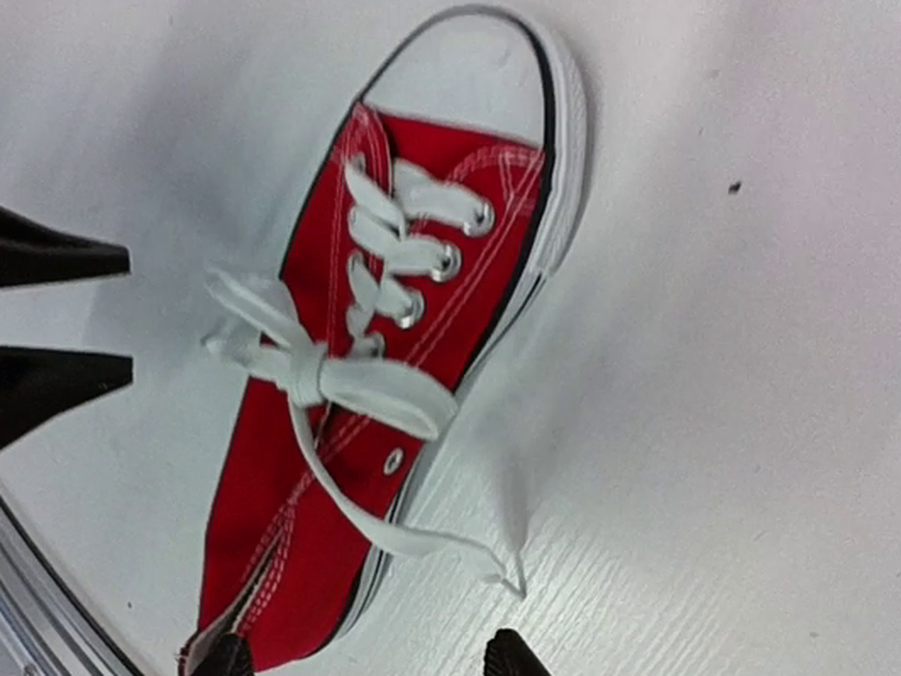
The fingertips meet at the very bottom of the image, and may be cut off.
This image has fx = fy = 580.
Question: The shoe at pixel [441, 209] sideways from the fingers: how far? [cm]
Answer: Right by 1.8 cm

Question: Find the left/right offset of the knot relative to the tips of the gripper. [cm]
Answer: Left by 2.0 cm

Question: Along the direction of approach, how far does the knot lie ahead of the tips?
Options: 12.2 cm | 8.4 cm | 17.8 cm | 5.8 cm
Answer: 8.4 cm

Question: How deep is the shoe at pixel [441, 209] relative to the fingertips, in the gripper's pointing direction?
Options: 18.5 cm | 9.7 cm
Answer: 9.7 cm

